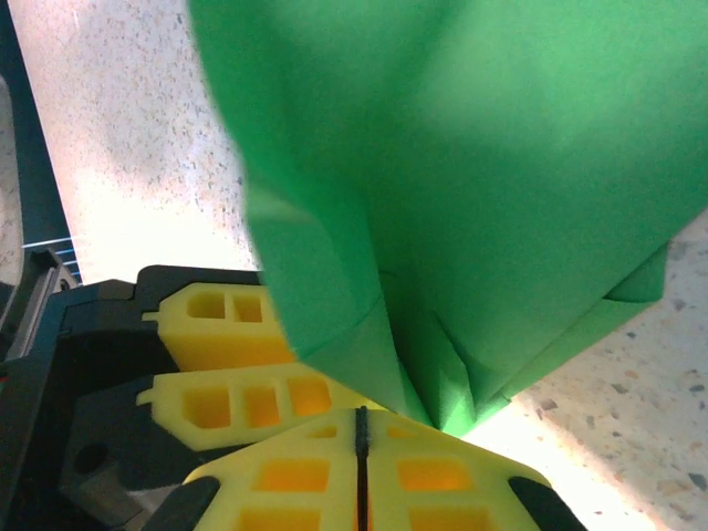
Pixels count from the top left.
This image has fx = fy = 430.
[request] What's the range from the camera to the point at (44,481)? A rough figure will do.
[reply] about 8 centimetres
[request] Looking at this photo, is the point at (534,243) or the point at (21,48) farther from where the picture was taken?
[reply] the point at (21,48)
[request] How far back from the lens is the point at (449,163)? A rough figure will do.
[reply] about 8 centimetres
